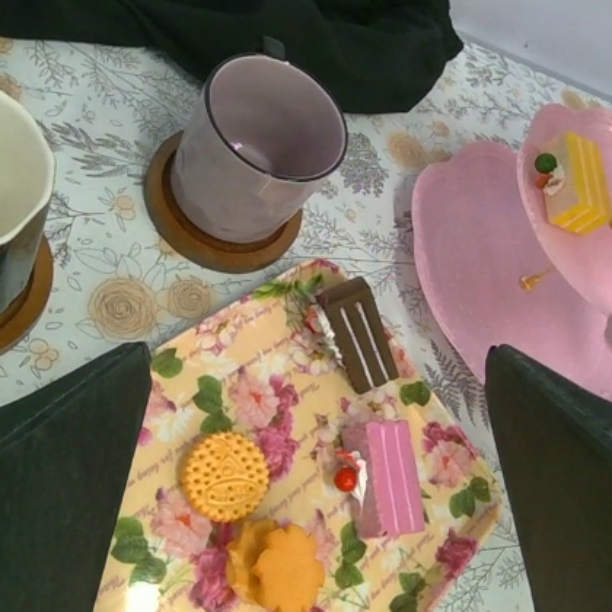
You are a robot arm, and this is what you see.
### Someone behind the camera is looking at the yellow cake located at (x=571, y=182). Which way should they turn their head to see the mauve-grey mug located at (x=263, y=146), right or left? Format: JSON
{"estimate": "left"}

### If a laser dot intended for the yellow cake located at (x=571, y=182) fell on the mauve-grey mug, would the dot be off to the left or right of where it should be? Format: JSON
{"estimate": "left"}

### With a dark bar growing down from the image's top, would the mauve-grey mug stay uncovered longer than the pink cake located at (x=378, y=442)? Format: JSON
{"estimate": "no"}

